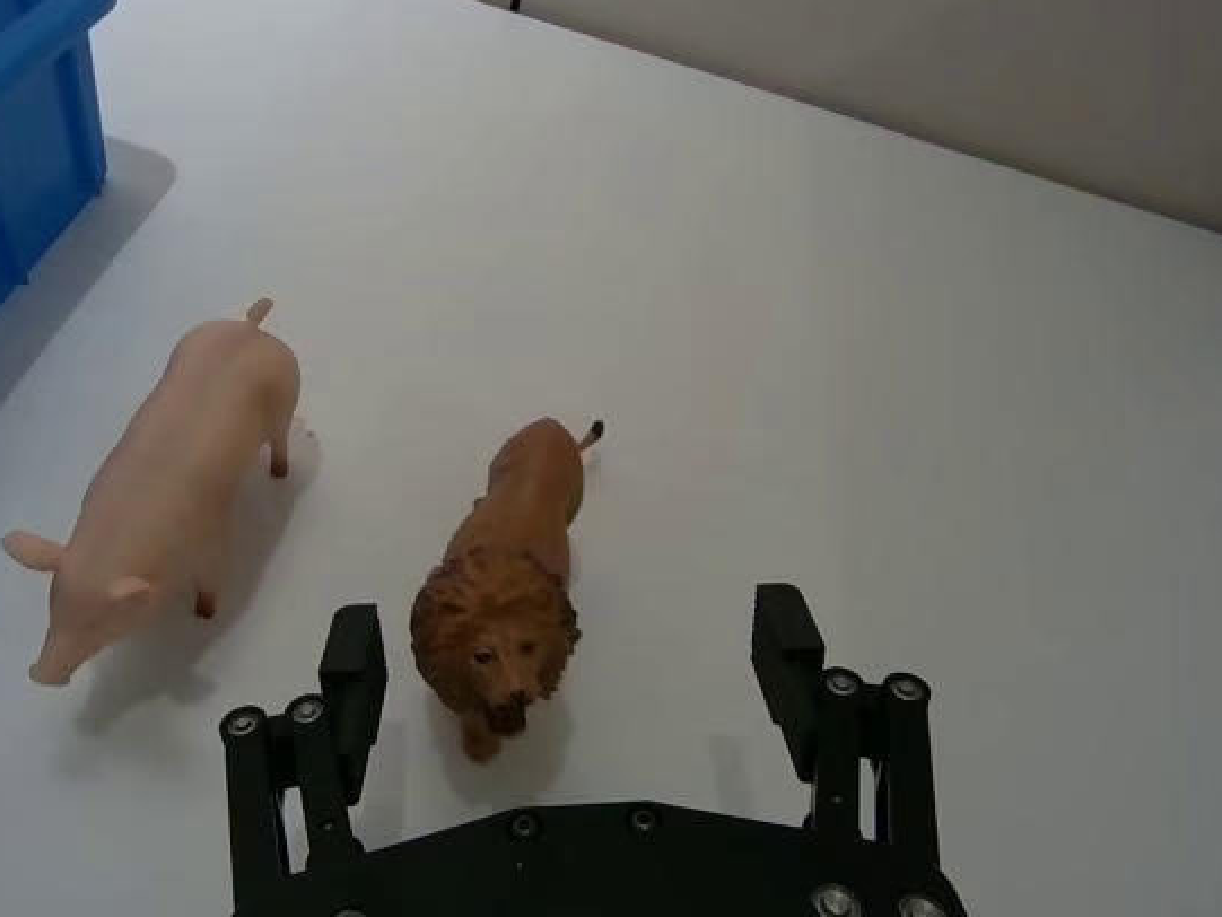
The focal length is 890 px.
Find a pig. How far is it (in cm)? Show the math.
Pixel: (147, 540)
Opposite edges: (38, 653), (297, 364)
Apparent span = √((297 - 38)² + (653 - 364)²) = 388 px
True span ≈ 8.3 cm
Distance from the camera = focal length × true span / apparent span = 890 × 8.3 / 388 = 19.0 cm
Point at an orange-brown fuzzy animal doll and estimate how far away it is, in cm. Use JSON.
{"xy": [493, 619], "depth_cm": 17.2}
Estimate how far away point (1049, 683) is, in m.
0.254
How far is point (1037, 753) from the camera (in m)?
0.239
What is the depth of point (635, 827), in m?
0.109
